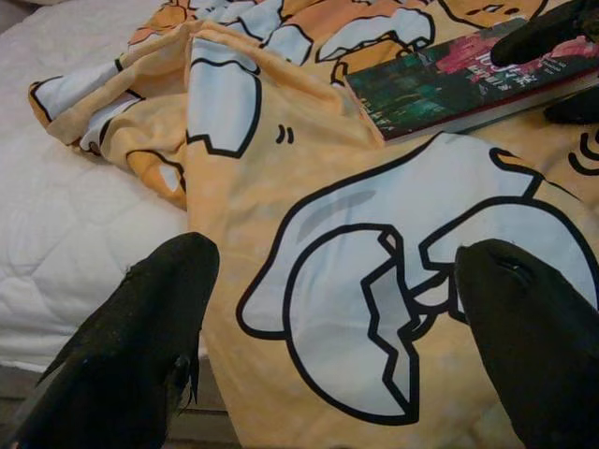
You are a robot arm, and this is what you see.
Operator: Please tell me the depth of point (480, 194) as seen from the camera.
a) 0.476 m
b) 0.857 m
c) 0.265 m
d) 0.147 m
Robot: c
Operator: Please tell me the depth of point (385, 257) as seen from the camera.
a) 0.156 m
b) 0.264 m
c) 0.092 m
Robot: b
Operator: Please tell me the depth of point (375, 137) as seen from the camera.
a) 0.189 m
b) 0.106 m
c) 0.338 m
Robot: c
Operator: Please tell me the depth of point (357, 138) as seen from the camera.
a) 2.438 m
b) 1.259 m
c) 0.336 m
d) 0.650 m
Robot: c
Operator: Please tell me the depth of point (197, 261) as seen from the camera.
a) 0.020 m
b) 0.090 m
c) 0.009 m
d) 0.042 m
Robot: b
Operator: Please tell me the depth of point (301, 404) as seen from the camera.
a) 0.072 m
b) 0.137 m
c) 0.259 m
Robot: c
Operator: How far off is point (451, 145) from whoever took this picture?
a) 0.616 m
b) 0.141 m
c) 0.295 m
Robot: c
Operator: Now find how far point (301, 404) is from point (480, 194).
a) 0.190 m
b) 0.119 m
c) 0.304 m
d) 0.486 m
Robot: a
